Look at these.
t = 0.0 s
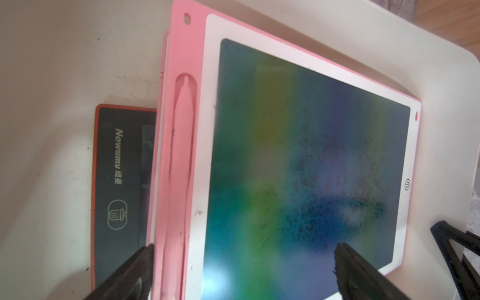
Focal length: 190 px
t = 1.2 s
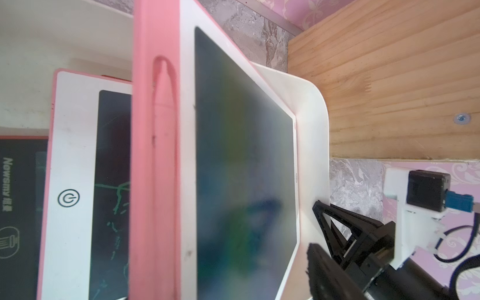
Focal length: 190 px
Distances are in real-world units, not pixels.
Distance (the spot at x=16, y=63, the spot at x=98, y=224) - 136 mm
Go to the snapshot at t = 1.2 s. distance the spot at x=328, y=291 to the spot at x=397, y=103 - 221 mm
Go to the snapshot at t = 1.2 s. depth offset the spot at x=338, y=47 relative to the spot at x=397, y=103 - 57 mm
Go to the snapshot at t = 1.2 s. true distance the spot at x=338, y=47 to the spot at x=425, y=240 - 237 mm
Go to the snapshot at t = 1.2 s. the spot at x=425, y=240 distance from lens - 192 mm
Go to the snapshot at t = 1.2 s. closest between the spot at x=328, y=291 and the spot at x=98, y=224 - the spot at x=328, y=291
